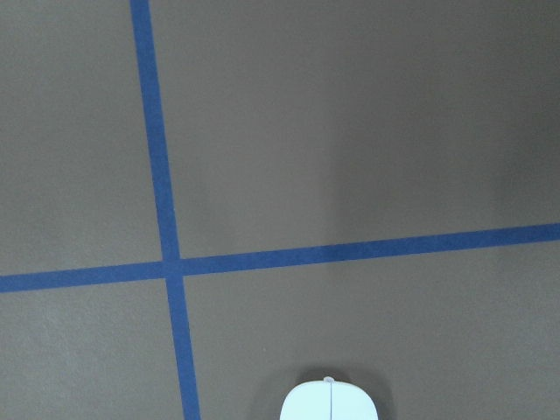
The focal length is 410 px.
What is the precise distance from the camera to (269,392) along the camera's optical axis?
0.806ft

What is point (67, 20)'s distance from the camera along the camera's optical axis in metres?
0.214

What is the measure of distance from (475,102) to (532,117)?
33 mm

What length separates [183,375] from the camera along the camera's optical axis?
0.798ft

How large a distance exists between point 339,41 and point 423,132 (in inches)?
2.63

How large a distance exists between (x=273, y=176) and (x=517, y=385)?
194 millimetres

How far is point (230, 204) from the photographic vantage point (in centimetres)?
22.9

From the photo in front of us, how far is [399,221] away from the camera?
0.231 meters

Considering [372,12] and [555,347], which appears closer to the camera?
[372,12]

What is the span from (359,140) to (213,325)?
0.446ft

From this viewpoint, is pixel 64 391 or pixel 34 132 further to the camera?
pixel 64 391

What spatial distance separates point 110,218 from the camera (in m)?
0.229

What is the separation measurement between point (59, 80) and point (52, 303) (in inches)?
4.95

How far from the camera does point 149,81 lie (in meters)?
0.219

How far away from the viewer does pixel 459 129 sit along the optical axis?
0.732 ft

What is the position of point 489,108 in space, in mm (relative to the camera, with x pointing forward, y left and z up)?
(221, -114, 56)

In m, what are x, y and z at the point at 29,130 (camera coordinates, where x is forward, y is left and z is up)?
(0.222, 0.137, 0.044)

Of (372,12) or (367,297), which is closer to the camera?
(372,12)

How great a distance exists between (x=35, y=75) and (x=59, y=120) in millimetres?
26

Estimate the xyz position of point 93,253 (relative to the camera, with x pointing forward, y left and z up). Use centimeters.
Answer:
(23.2, 10.7, -2.4)

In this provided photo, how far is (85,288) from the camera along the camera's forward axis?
0.770 ft
